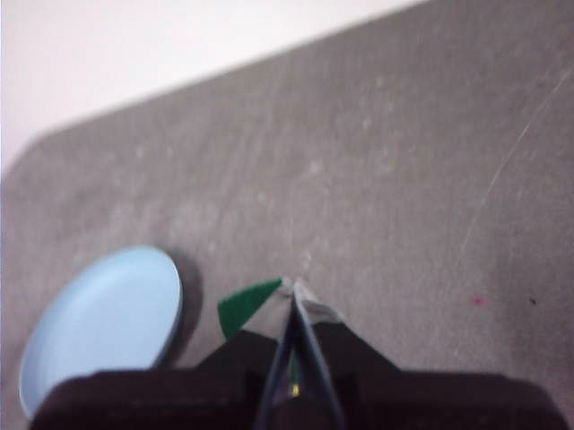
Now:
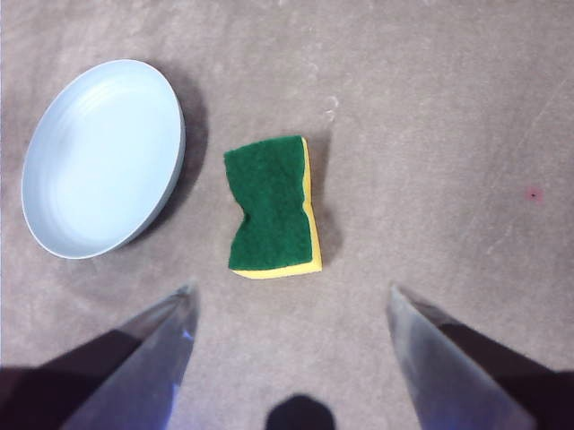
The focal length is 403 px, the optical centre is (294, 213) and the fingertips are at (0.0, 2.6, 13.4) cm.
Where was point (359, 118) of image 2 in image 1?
[328, 265]
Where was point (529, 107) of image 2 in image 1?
[455, 238]
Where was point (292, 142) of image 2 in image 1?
[275, 283]
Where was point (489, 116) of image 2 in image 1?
[427, 249]
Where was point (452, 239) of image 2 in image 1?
[422, 348]
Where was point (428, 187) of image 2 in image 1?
[393, 309]
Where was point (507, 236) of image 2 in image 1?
[466, 338]
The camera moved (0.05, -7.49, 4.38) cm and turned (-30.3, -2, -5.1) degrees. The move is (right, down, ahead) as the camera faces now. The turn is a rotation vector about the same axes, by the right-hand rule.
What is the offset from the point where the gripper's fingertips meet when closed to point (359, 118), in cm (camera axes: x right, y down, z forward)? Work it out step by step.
Same point in image 1: (328, 265)
Lens distortion: small
Corrected for the turn = (328, 265) rotated by (30.3, 2, 5.1) degrees = (351, 46)
Shift in y = 46 - 118 = -72 px
Pixels from centre = 46 - 213 = -167 px
Depth = (focal length * move down - pixels from centre * move ahead) / shift = (403 * (-7.49) - (-167) * 4.38) / (-72) = (-3018.47 - (-731.46)) / (-72) = -2287.01 / (-72) = 31.8 cm
Right of the camera = (x - centre x) * depth / focal length = (359 - 294) * 31.8 / 403 = 5.1 cm
Down from the camera = (y - centre y) * depth / focal length = (118 - 213) * 31.8 / 403 = -7.5 cm
Offset = (right, down, depth) - fingertips = (5.1, -7.5, 31.8) - (0.0, 2.6, 13.4) = (5.1, -10.1, 18.4) cm
Between the fingers? no
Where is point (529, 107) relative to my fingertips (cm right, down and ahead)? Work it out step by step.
Same point in image 1: (455, 238)
Lens distortion: small
Corrected for the turn = (455, 238) rotated by (30.3, 2, 5.1) degrees = (497, 27)
Shift in y = 27 - 107 = -80 px
Pixels from centre = 27 - 213 = -186 px
Depth = (focal length * move down - pixels from centre * move ahead) / shift = (403 * (-7.49) - (-186) * 4.38) / (-80) = (-3018.47 - (-814.68)) / (-80) = -2203.79 / (-80) = 27.5 cm
Right of the camera = (x - centre x) * depth / focal length = (529 - 294) * 27.5 / 403 = 16.0 cm
Down from the camera = (y - centre y) * depth / focal length = (107 - 213) * 27.5 / 403 = -7.2 cm
Offset = (right, down, depth) - fingertips = (16.0, -7.2, 27.5) - (0.0, 2.6, 13.4) = (16.0, -9.8, 14.1) cm
Between the fingers? no
